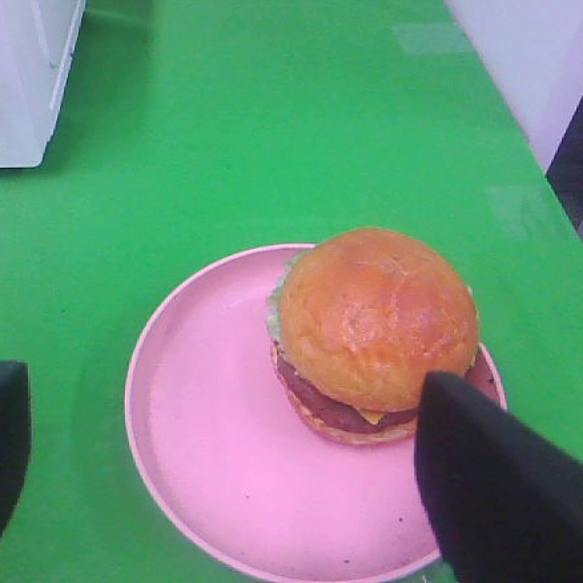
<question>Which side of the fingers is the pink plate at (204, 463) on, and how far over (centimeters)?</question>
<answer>left 1.1 centimeters</answer>
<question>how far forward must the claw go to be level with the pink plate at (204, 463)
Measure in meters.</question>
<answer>about 0.193 meters</answer>
